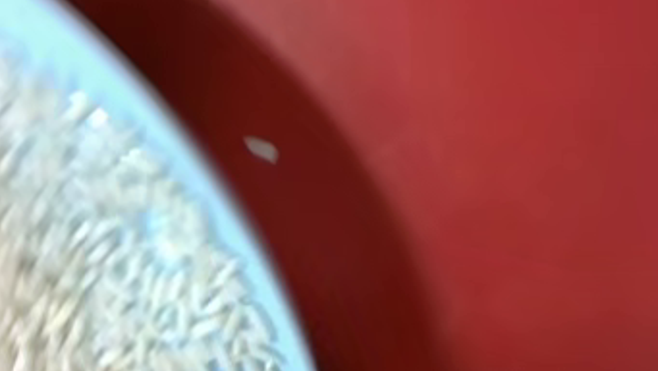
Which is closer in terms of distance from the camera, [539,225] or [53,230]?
[539,225]

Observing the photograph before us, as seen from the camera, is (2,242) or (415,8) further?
(2,242)

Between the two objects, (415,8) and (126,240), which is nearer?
(415,8)

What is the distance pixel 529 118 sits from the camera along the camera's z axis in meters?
0.080

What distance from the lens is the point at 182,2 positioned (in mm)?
89

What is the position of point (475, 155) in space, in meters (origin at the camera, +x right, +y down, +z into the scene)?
(0.019, -0.004, 0.082)

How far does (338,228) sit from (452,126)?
0.021m

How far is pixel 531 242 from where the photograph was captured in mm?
83

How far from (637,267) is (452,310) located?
0.025 metres

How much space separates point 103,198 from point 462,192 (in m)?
0.056

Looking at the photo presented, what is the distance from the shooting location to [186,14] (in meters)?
0.089

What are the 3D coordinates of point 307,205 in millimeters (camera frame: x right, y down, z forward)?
(-3, 3, 90)

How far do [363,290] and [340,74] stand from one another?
3.1 centimetres

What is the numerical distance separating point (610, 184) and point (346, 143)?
3.5 centimetres

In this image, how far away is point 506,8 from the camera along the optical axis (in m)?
0.078

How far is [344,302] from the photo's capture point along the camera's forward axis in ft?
0.301

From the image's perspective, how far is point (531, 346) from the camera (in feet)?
0.283

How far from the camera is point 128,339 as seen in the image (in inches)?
4.08

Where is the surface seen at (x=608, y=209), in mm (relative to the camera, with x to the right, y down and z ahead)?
(36, 3, 80)

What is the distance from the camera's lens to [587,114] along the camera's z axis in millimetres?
78
